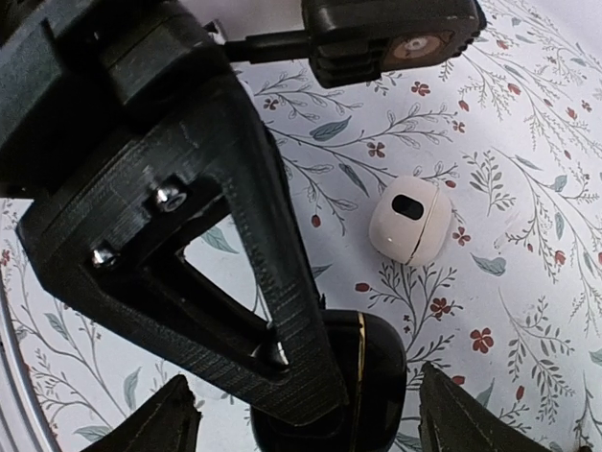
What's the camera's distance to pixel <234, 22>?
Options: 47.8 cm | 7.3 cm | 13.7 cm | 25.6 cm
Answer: 7.3 cm
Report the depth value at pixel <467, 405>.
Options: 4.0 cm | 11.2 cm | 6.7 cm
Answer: 6.7 cm
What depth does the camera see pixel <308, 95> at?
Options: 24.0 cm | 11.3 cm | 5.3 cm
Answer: 24.0 cm
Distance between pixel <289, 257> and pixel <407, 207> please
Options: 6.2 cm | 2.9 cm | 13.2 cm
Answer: 13.2 cm
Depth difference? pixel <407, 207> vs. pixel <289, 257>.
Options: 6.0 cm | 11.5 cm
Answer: 11.5 cm
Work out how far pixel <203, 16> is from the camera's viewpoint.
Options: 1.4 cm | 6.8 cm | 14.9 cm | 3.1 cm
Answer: 6.8 cm
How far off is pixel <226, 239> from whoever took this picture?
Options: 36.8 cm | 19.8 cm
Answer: 19.8 cm
